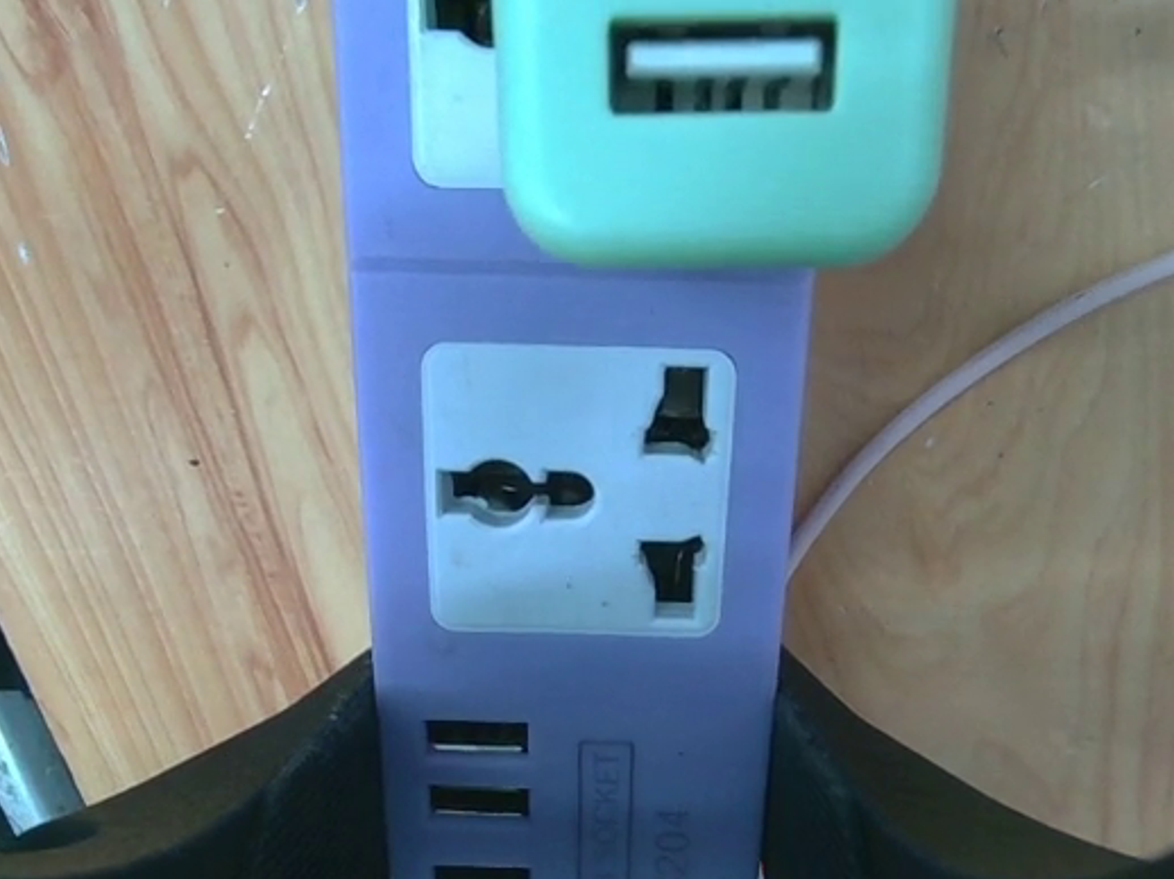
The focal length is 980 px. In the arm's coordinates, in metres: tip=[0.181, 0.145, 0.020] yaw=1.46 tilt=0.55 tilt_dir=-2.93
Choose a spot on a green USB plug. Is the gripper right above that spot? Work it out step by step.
Green USB plug: at (719, 116)
Spot straight below the gripper: (582, 657)
Error right in the image ≈ 0.024 m
Error up in the image ≈ 0.073 m
Image right, in the arm's axes = (cos(yaw), sin(yaw)) = (cos(1.46), sin(1.46)) = (0.111, 0.994)
Image up, in the arm's axes = (-sin(yaw), cos(yaw)) = (-0.994, 0.111)
Move = error right · image right + error up · image up = 0.024 · (0.111, 0.994) + 0.073 · (-0.994, 0.111) = (-0.070, 0.032) m
Goal = tip + move = (0.181, 0.145) + (-0.070, 0.032) = (0.111, 0.177) m
Length of the move = √((-0.070)² + 0.032²) = 0.077 m
Lined up (within 0.02 m)? 0.077 ≥ 0.02, so no
